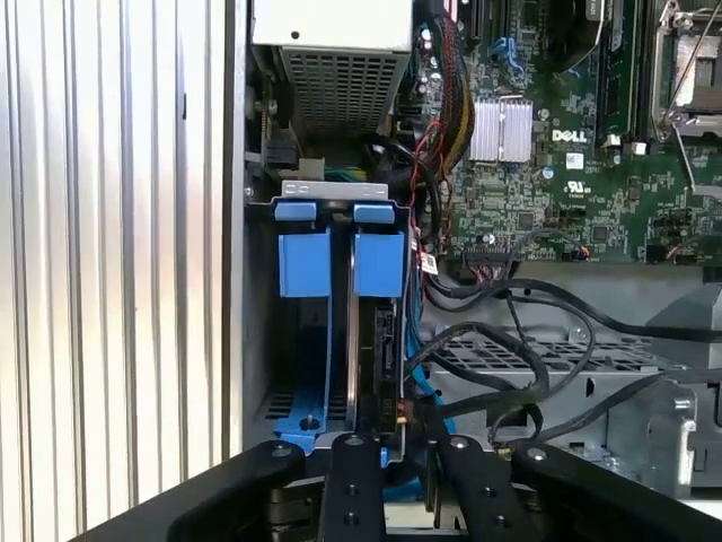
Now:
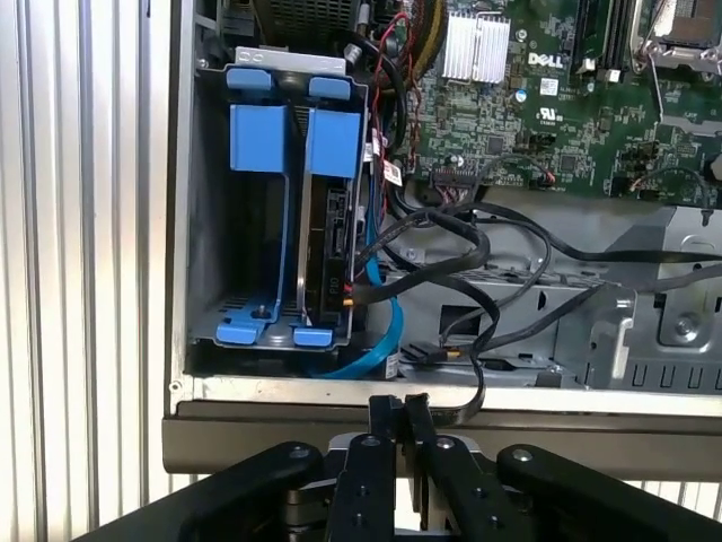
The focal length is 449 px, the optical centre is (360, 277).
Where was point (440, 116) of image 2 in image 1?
[469, 197]
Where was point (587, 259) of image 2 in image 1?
[629, 332]
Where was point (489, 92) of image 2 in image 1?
[515, 170]
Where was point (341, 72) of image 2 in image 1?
[384, 197]
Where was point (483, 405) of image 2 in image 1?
hidden
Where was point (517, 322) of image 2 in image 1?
[566, 412]
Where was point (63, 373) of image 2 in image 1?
[106, 467]
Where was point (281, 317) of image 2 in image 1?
[329, 423]
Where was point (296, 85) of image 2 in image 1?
[339, 208]
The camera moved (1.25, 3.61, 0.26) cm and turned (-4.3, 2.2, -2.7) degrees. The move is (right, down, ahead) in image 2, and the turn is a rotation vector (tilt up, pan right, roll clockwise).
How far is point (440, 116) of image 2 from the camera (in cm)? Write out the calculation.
In image 1: (469, 197)
Lens distortion: small
Corrected for the turn = (469, 197) rotated by (4.3, -2.2, 2.7) degrees = (457, 167)
Shift in y = 167 − 116 = 51 px
Pixels from centre = 167 − 277 = -110 px
Depth = (focal length × move down − pixels from centre × move ahead) ÷ shift = (449 × 3.61 − (-110) × 0.26) ÷ 51 = (1620.89 − (-28.6)) ÷ 51 = 1649.49 ÷ 51 = 32.3 cm
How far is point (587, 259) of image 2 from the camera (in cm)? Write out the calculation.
In image 1: (629, 332)
Lens distortion: small
Corrected for the turn = (629, 332) rotated by (4.3, -2.2, 2.7) degrees = (602, 309)
Shift in y = 309 − 259 = 50 px
Pixels from centre = 309 − 277 = 32 px
Depth = (focal length × move down − pixels from centre × move ahead) ÷ shift = (449 × 3.61 − 32 × 0.26) ÷ 50 = (1620.89 − 8.32) ÷ 50 = 1612.57 ÷ 50 = 32.3 cm
